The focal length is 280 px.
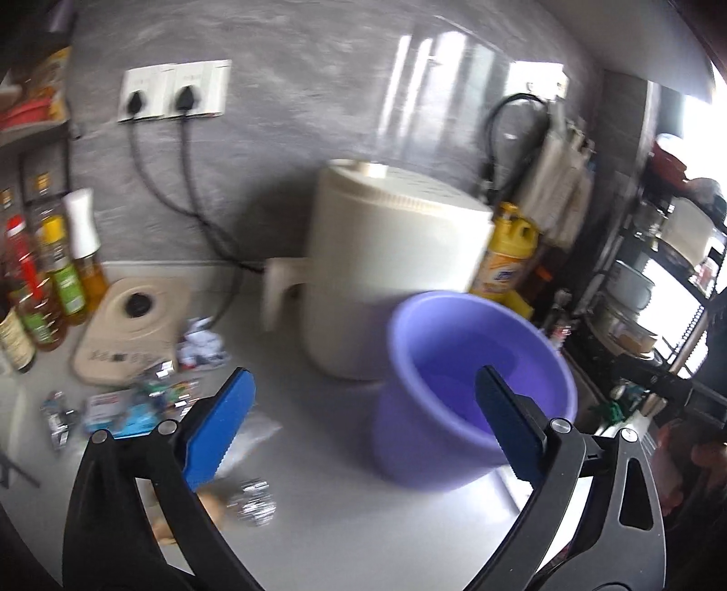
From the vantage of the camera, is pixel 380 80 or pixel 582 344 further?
pixel 582 344

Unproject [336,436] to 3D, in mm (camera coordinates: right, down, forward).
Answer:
(-30, 170, 297)

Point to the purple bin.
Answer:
(473, 400)

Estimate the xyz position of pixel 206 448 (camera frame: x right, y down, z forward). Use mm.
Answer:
(-47, 47, 65)

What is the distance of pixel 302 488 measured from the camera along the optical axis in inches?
9.16

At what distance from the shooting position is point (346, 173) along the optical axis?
0.887ft

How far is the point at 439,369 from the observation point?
1.106 feet

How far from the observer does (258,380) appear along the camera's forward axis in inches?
13.19

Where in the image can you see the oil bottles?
(47, 287)

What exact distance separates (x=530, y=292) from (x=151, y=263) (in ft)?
2.88

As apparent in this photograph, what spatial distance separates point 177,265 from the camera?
1.357 ft

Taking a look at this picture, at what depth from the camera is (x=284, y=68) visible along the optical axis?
0.30 meters

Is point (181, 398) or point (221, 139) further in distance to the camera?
point (221, 139)

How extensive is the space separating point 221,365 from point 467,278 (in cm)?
33.6

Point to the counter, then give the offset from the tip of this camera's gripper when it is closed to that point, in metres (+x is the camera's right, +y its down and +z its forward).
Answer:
[346, 523], offset (-0.016, 0.197, 0.078)

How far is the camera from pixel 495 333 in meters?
0.30

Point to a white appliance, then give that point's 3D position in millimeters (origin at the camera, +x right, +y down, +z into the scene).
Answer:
(391, 273), at (29, -18, 274)

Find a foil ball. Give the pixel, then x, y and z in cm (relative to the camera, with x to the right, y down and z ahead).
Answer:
[255, 500], at (-10.1, 19.6, 19.4)

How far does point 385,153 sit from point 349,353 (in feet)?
1.06

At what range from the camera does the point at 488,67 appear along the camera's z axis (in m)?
0.36

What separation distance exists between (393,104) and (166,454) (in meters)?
0.48

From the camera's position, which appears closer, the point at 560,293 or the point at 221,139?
the point at 221,139
